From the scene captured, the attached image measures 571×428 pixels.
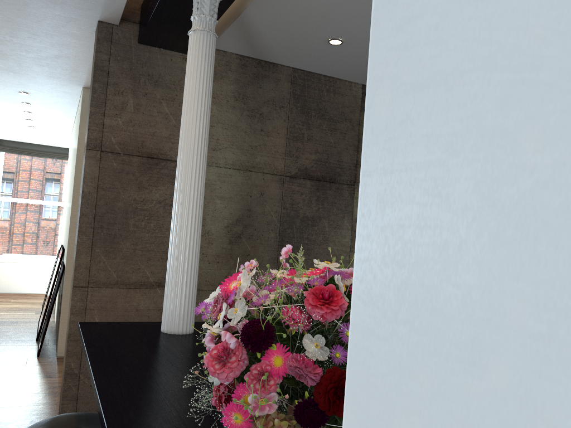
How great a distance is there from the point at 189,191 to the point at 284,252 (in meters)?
1.64

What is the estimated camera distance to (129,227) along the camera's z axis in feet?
12.3

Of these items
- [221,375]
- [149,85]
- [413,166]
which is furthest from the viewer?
[149,85]

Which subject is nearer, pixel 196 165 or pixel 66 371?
pixel 196 165

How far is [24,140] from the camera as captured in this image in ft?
32.0

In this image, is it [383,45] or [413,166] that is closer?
[413,166]

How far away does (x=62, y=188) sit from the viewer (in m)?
10.3

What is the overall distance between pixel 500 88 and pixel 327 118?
434cm

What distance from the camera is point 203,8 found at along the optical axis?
2752 millimetres

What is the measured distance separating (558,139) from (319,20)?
343 centimetres

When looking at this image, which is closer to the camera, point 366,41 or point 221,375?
point 221,375

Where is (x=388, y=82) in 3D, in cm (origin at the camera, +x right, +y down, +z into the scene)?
(7, -9, 33)

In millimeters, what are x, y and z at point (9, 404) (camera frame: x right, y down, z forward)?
(-2205, 1520, 3947)

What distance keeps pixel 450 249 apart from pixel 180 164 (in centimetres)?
255

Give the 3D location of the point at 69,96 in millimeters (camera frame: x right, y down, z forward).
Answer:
(-2610, -1424, 5973)

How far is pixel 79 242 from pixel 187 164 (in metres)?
1.41

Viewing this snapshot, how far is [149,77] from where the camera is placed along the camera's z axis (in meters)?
3.83

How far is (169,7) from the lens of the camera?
10.3 feet

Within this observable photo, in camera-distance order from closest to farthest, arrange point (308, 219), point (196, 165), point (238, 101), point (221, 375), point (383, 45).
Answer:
point (383, 45) < point (221, 375) < point (196, 165) < point (238, 101) < point (308, 219)

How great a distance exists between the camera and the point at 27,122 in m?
7.83

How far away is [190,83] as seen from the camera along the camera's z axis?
107 inches

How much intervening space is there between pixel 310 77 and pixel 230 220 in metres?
1.49

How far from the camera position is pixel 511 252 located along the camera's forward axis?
0.23m
